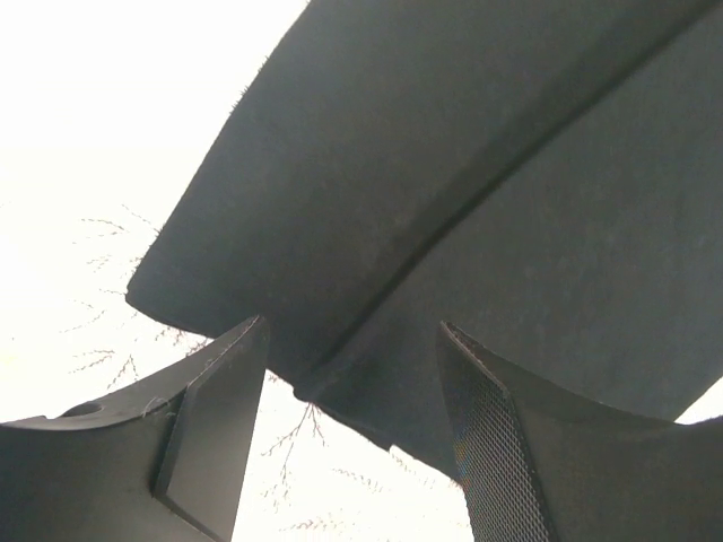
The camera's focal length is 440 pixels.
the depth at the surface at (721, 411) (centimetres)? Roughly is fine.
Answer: It's about 20 cm away.
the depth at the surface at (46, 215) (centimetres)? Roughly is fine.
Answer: It's about 18 cm away.
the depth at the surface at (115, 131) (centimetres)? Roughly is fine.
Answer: It's about 17 cm away.
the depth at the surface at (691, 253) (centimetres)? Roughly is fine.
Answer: It's about 18 cm away.
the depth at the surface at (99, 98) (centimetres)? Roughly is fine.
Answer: It's about 17 cm away.
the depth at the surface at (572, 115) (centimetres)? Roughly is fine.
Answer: It's about 17 cm away.
